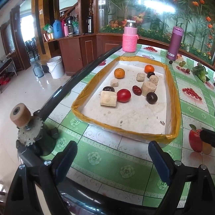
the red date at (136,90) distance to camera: 238 mm
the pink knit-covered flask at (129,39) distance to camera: 420 mm
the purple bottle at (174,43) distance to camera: 391 mm
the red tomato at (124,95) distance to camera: 214 mm
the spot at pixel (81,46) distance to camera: 1253 mm
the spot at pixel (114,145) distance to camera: 164 mm
